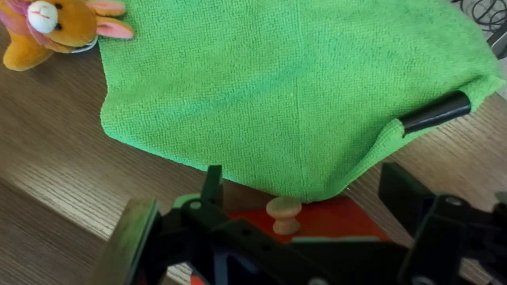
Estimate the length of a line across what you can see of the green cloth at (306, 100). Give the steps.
Physical span: about 26.9 cm
Endpoints: (105, 100), (482, 100)
Apparent span = 482 - 105 = 377 px
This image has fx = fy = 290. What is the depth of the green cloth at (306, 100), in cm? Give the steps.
Depth = focal length * physical span / apparent span = 290 * 26.9 / 377 = 20.7 cm
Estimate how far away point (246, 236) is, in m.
0.09
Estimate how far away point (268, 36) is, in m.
0.21
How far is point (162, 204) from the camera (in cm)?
24.5
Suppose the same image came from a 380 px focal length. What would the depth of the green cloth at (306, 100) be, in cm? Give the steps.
Depth = focal length * physical span / apparent span = 380 * 26.9 / 377 = 27.1 cm
